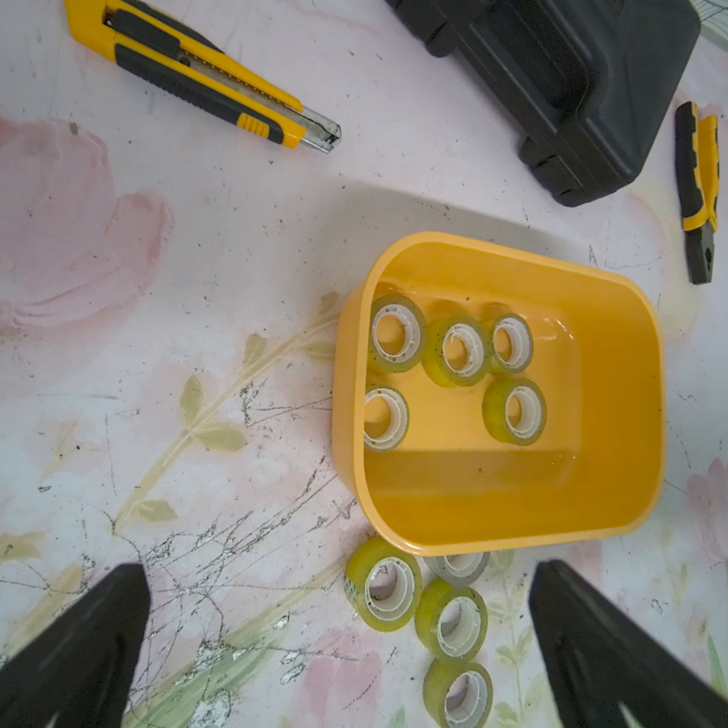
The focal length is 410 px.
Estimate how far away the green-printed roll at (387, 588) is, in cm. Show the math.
Real size ≈ 5.1 cm
Edge pixels: (347, 564), (415, 606)
Size in pixels = √((415 − 347)² + (606 − 564)²) = 80 px
Depth = focal length × real size / size in pixels = 410 × 5.1 / 80 = 26.1 cm
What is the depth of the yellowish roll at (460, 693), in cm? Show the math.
Real size ≈ 4.7 cm
Edge pixels: (423, 693), (492, 693)
Size in pixels = 492 − 423 = 69 px
Depth = focal length × real size / size in pixels = 410 × 4.7 / 69 = 27.9 cm
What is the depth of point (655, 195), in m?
0.40
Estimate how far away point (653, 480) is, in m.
0.28
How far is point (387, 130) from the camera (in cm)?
29.2
